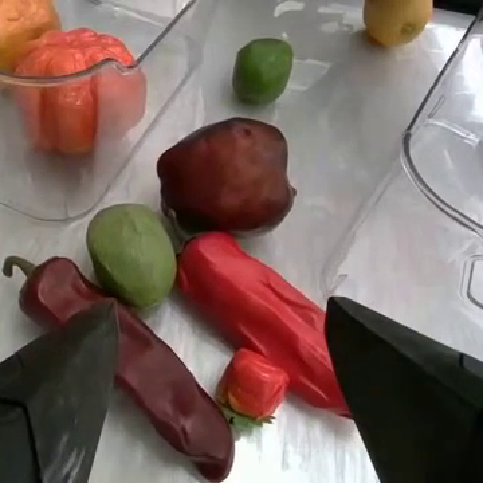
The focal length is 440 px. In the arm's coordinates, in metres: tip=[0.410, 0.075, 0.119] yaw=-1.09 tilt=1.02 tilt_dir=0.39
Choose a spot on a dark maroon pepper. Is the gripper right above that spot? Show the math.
Dark maroon pepper: pixel (130, 365)
Going straight down, the gripper lands at: (177, 418)
Error right in the picture ≈ -0.021 m
Error up in the picture ≈ 0.019 m
Picture right, in the arm's axes = (cos(yaw), sin(yaw)) = (cos(-1.09), sin(-1.09)) = (0.462, -0.887)
Picture up, in the arm's axes = (-sin(yaw), cos(yaw)) = (0.887, 0.462)
Move = error right · picture right + error up · picture up = -0.021 · (0.462, -0.887) + 0.019 · (0.887, 0.462) = (0.007, 0.027) m
Target = tip + move = (0.410, 0.075) + (0.007, 0.027) = (0.417, 0.102) m
Length of the move = √(0.007² + 0.027²) = 0.028 m
Lined up (within 0.02 m)? 0.028 ≥ 0.02, so no
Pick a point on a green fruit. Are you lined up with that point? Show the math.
Green fruit: pixel (130, 255)
Going straight down, the gripper lands at: (177, 418)
Error right in the picture ≈ -0.025 m
Error up in the picture ≈ 0.069 m
Picture right, in the arm's axes = (cos(yaw), sin(yaw)) = (cos(-1.09), sin(-1.09)) = (0.462, -0.887)
Picture up, in the arm's axes = (-sin(yaw), cos(yaw)) = (0.887, 0.462)
Move = error right · picture right + error up · picture up = -0.025 · (0.462, -0.887) + 0.069 · (0.887, 0.462) = (0.050, 0.054) m
Target = tip + move = (0.410, 0.075) + (0.050, 0.054) = (0.460, 0.129) m
Length of the move = √(0.050² + 0.054²) = 0.074 m
Lined up (within 0.02 m)? 0.074 ≥ 0.02, so no
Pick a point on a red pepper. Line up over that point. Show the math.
Red pepper: pixel (258, 315)
Going straight down, the gripper lands at: (177, 418)
Error right in the picture ≈ 0.040 m
Error up in the picture ≈ 0.050 m
Picture right, in the arm's axes = (cos(yaw), sin(yaw)) = (cos(-1.09), sin(-1.09)) = (0.462, -0.887)
Picture up, in the arm's axes = (-sin(yaw), cos(yaw)) = (0.887, 0.462)
Move = error right · picture right + error up · picture up = 0.040 · (0.462, -0.887) + 0.050 · (0.887, 0.462) = (0.063, -0.012) m
Target = tip + move = (0.410, 0.075) + (0.063, -0.012) = (0.473, 0.063) m
Length of the move = √(0.063² + (-0.012)²) = 0.064 m
Lined up before the move (within 0.02 m)? 0.064 ≥ 0.02, so no
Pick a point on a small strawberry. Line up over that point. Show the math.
Small strawberry: pixel (254, 387)
Going straight down, the gripper lands at: (177, 418)
Error right in the picture ≈ 0.036 m
Error up in the picture ≈ 0.016 m
Picture right, in the arm's axes = (cos(yaw), sin(yaw)) = (cos(-1.09), sin(-1.09)) = (0.462, -0.887)
Picture up, in the arm's axes = (-sin(yaw), cos(yaw)) = (0.887, 0.462)
Move = error right · picture right + error up · picture up = 0.036 · (0.462, -0.887) + 0.016 · (0.887, 0.462) = (0.031, -0.025) m
Target = tip + move = (0.410, 0.075) + (0.031, -0.025) = (0.441, 0.050) m
Length of the move = √(0.031² + (-0.025)²) = 0.040 m
Lined up before the move (within 0.02 m)? 0.040 ≥ 0.02, so no
